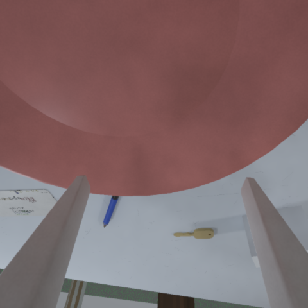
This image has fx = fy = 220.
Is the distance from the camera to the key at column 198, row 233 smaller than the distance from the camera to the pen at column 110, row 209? No.
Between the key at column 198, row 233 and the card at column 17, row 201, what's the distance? 21.7 centimeters.
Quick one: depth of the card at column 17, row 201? 25.0 centimeters.
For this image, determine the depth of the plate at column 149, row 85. 13.1 centimeters.
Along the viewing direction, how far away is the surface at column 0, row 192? 23.7 centimeters.
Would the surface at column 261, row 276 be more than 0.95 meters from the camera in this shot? No.
